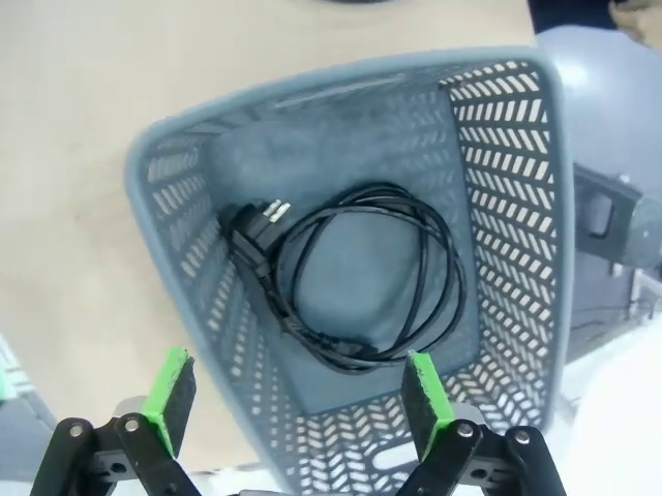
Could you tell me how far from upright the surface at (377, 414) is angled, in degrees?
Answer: about 3 degrees
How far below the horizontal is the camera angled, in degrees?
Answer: about 69 degrees
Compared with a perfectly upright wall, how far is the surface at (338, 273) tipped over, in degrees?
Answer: about 90 degrees
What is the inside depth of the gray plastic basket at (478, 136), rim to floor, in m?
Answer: about 0.122 m
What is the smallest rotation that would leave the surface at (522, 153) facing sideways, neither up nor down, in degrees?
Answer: about 4 degrees
